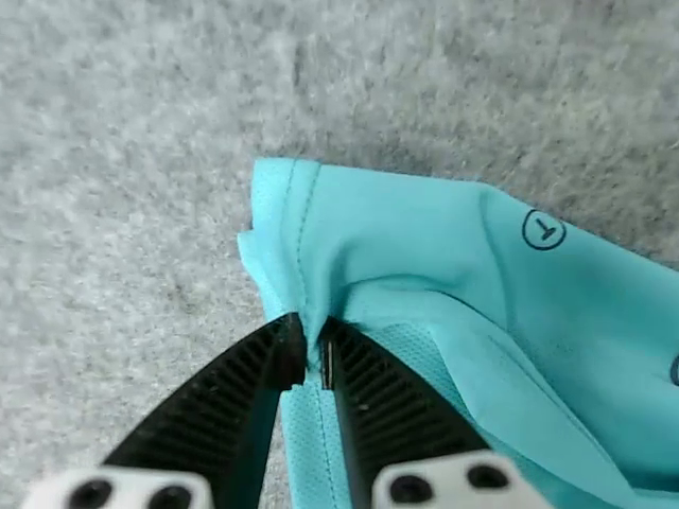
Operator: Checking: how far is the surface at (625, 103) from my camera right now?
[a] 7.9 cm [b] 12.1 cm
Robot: [b]
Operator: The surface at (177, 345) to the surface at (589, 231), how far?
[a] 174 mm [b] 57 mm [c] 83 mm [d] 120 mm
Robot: [d]
